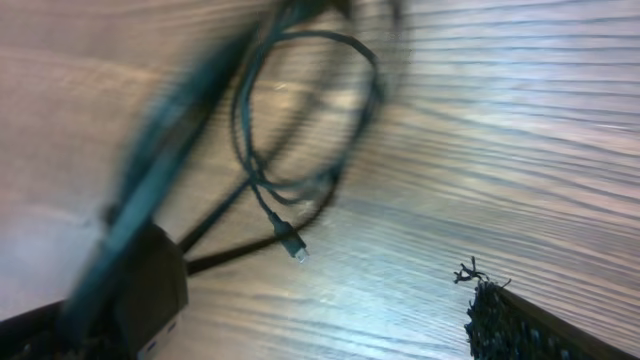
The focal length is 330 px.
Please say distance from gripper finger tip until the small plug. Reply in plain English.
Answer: My estimate: 16 centimeters.
